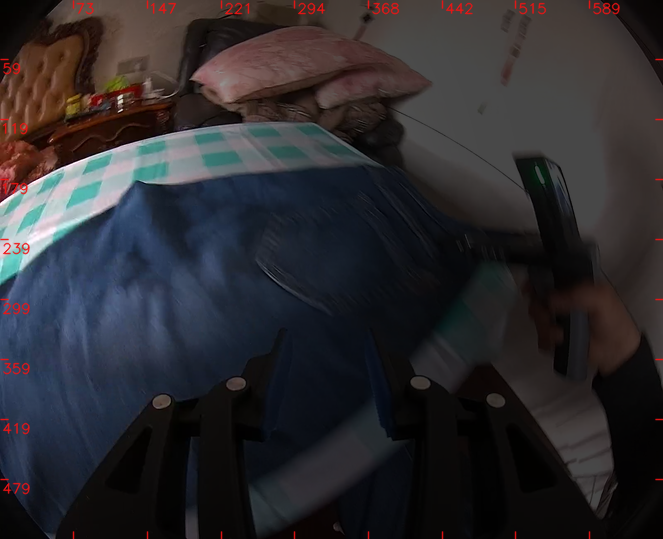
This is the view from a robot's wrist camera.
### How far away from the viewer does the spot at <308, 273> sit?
That's 19.6 cm.

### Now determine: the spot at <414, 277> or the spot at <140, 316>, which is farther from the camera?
That's the spot at <414, 277>.

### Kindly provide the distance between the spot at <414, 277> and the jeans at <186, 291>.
Roughly 18.2 cm.

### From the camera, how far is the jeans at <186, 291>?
It's 16.1 cm away.

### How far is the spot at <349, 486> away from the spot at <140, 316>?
Around 17.1 cm, point to point.

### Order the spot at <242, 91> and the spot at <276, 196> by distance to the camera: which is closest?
Pretty sure it's the spot at <276, 196>.

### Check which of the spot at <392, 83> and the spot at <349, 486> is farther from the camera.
The spot at <392, 83> is farther.

